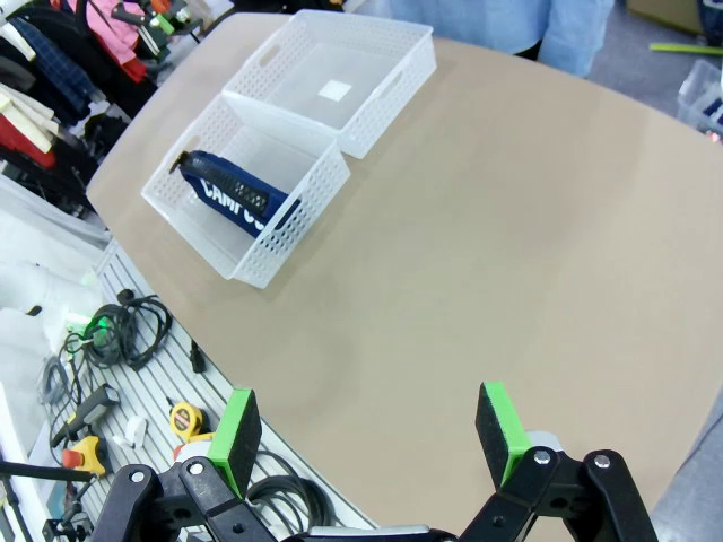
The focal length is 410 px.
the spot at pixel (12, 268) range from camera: 643 mm
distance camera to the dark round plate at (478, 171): no dark round plate visible
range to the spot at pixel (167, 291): 594 mm
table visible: yes
